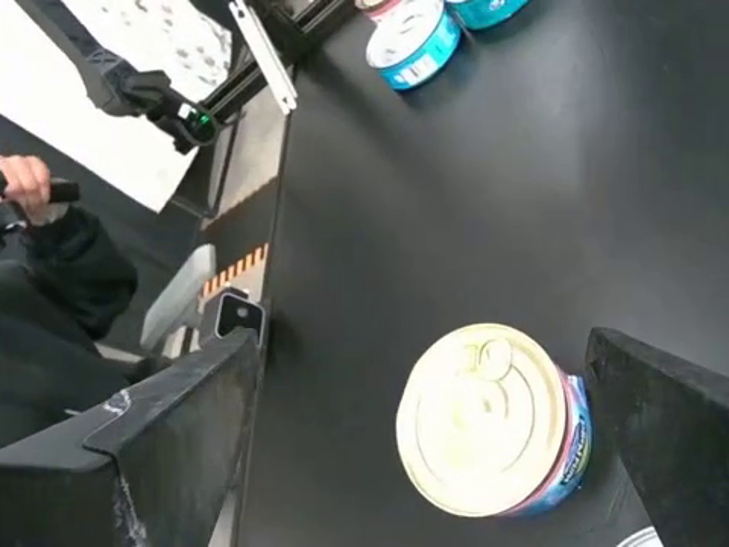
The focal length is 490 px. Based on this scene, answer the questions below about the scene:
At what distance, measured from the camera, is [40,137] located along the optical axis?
2403 mm

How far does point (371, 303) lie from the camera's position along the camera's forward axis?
14.18 inches

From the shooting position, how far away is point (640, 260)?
0.240 metres

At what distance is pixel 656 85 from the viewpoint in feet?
0.906

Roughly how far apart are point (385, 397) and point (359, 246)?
131mm

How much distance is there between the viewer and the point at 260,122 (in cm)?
298.5

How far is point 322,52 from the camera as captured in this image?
628 millimetres

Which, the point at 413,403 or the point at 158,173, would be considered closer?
the point at 413,403

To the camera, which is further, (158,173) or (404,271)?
(158,173)

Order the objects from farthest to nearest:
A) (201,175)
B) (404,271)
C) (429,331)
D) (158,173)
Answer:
(201,175), (158,173), (404,271), (429,331)

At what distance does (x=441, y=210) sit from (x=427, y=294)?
6.5cm

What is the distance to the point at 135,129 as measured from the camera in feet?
8.963

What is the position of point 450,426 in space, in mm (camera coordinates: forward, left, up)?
(226, -39, -70)

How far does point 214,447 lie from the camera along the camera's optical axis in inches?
3.43

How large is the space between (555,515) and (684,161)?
0.609 feet

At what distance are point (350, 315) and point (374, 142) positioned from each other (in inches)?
6.79

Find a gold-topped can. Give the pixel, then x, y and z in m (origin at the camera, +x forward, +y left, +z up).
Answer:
[489, 418], at (0.215, -0.055, -0.063)

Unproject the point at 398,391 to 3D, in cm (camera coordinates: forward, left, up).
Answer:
(30.8, -2.1, -7.3)
